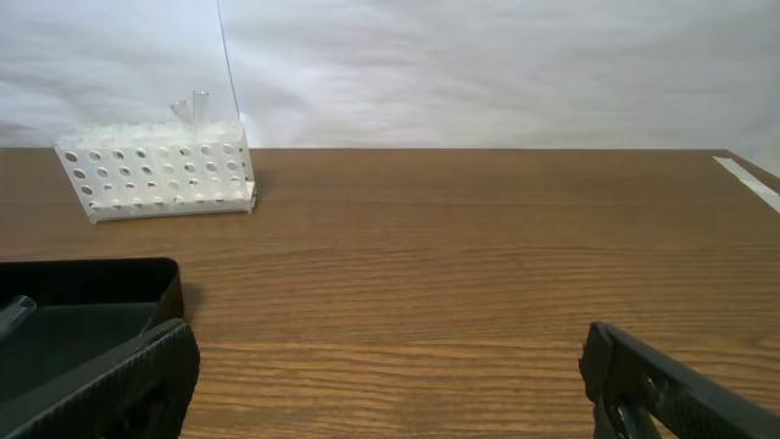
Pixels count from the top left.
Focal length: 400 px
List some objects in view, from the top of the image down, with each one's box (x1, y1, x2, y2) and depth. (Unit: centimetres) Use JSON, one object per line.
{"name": "white test tube rack", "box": [56, 96, 256, 223], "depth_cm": 43.7}
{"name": "clear plastic tube", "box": [171, 100, 194, 126], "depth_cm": 43.6}
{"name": "black plastic bin", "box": [0, 259, 183, 437], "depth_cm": 32.6}

